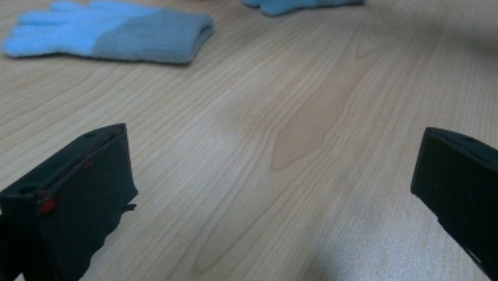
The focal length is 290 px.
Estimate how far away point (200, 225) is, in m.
0.123
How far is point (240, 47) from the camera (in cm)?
21.9
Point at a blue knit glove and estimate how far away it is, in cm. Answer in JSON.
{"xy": [106, 29], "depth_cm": 19.7}
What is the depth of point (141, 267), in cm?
11.0
